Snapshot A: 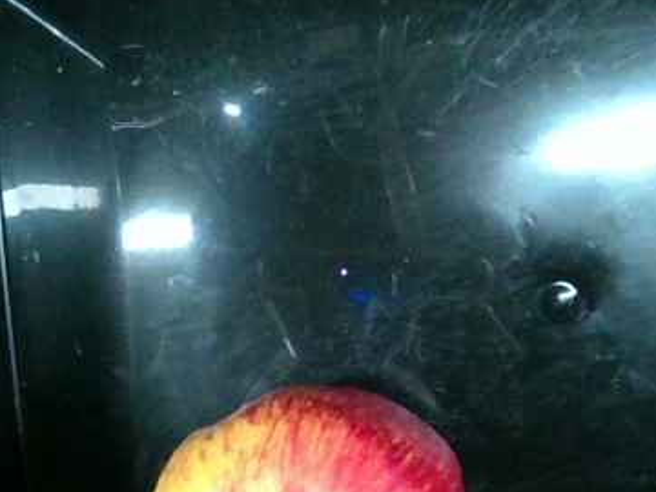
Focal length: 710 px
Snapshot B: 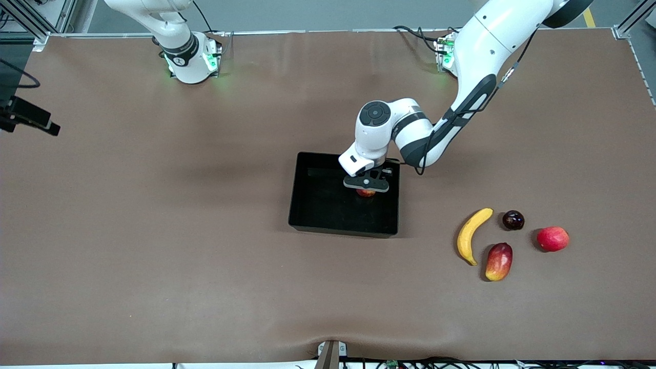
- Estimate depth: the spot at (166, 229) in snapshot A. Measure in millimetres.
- Close to 191 mm.
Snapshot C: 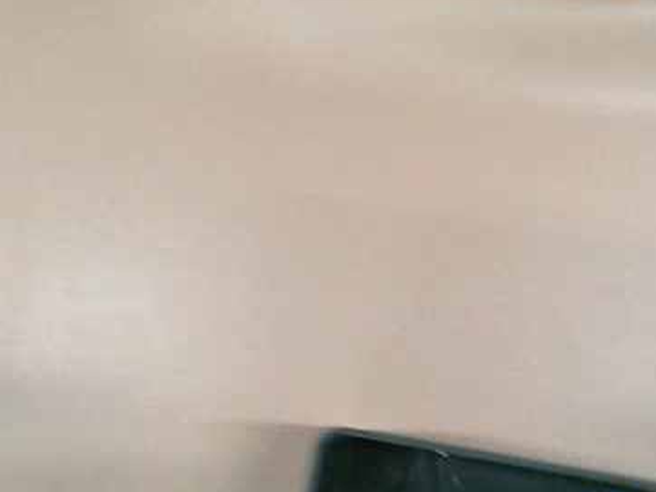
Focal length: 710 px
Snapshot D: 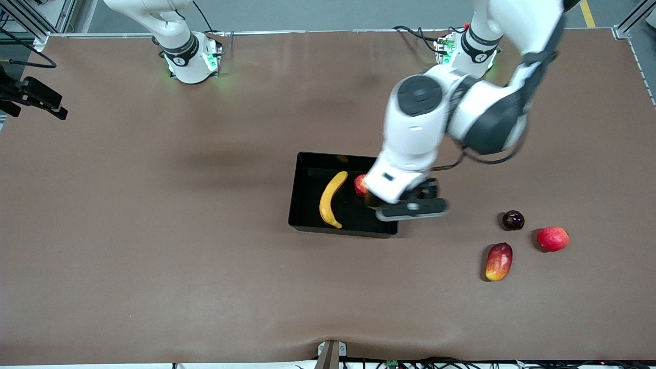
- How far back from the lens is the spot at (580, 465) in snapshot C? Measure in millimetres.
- Somewhere near 431 mm.
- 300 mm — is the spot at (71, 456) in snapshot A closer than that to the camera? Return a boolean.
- true
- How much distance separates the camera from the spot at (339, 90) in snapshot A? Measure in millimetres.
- 189 mm from the camera.
